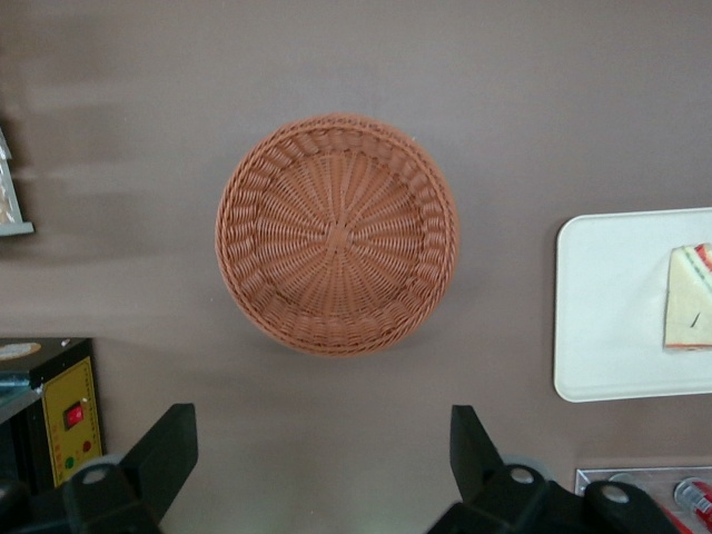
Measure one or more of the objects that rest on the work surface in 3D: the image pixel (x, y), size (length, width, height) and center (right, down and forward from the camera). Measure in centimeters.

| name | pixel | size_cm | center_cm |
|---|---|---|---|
| brown wicker basket | [337, 235] | [28.4, 28.0, 5.9] | [-2.3, -3.5, 54.5] |

